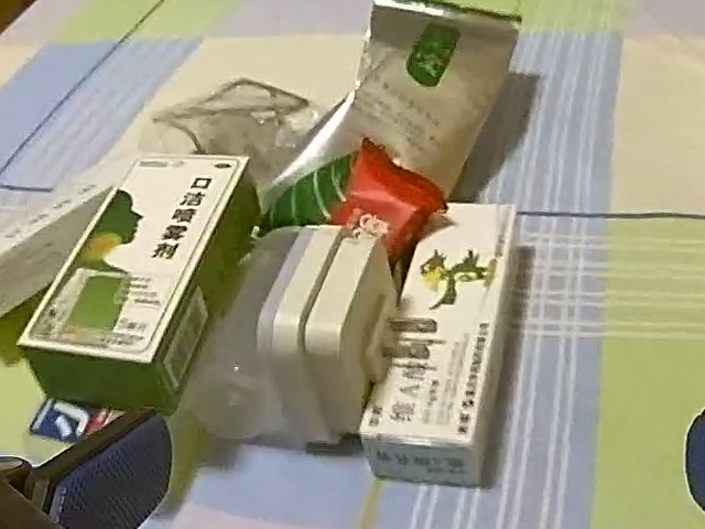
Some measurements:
Determine the physical width of the green-and-white box located at (431, 411). (Unit: cm) Answer: Around 4.2 centimeters, I'd say.
Range to the white-and-green carton located at (119, 327) in cm? Answer: About 27.0 centimeters from the camera.
Give me the depth of the green-and-white box located at (431, 411). (Unit: cm) Answer: Maybe 27.3 centimeters.
How far does the camera sit from the red sachet located at (388, 203) in cm? Answer: About 34.2 centimeters.
